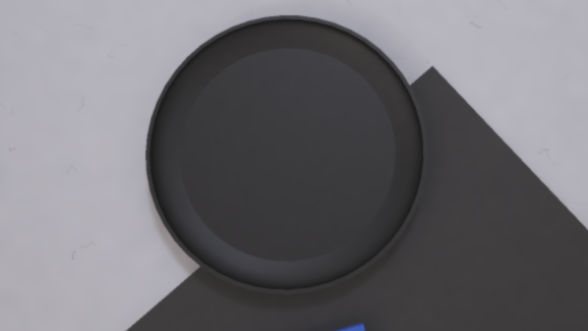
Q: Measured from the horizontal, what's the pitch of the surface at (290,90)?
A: 0 deg
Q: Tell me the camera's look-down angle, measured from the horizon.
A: 81 deg
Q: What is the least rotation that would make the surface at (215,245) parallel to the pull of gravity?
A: 70 deg
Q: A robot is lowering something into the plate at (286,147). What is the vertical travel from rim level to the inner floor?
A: 1.1 centimetres
